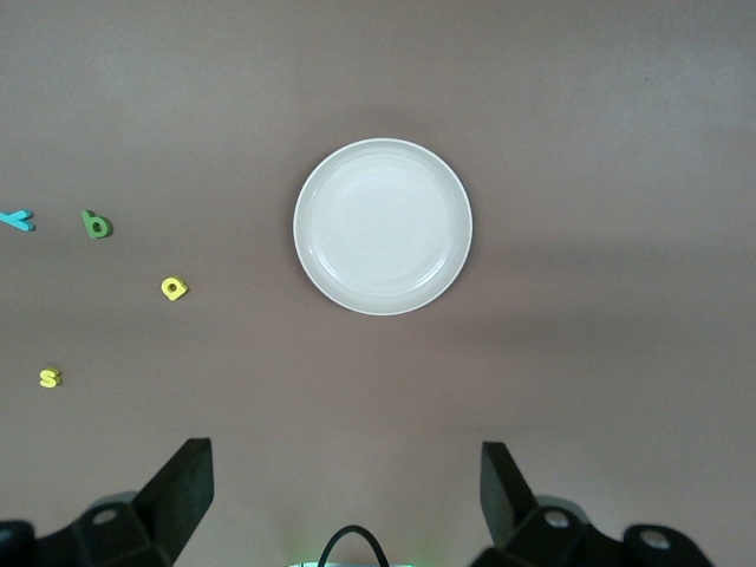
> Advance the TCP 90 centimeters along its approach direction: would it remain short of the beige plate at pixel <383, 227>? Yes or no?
no
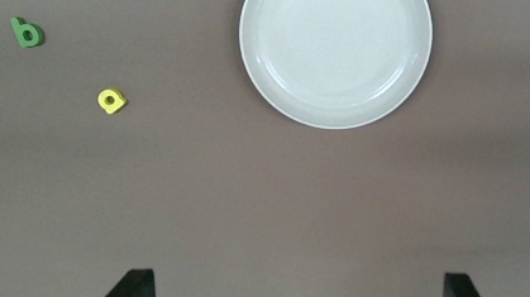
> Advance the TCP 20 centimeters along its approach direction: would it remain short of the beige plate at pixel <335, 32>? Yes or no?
yes
